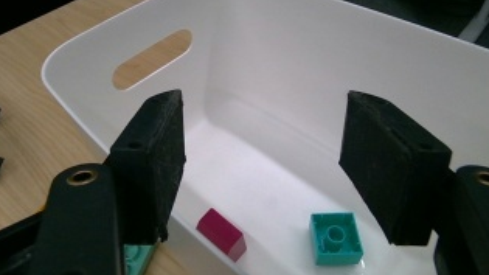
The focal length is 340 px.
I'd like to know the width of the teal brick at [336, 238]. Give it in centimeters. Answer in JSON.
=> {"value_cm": 3.4}
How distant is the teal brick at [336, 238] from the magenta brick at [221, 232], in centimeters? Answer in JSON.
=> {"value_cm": 8.7}
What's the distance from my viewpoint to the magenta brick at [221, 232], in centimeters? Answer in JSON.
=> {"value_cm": 23.8}
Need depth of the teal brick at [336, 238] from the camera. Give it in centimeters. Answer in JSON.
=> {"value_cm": 25.2}
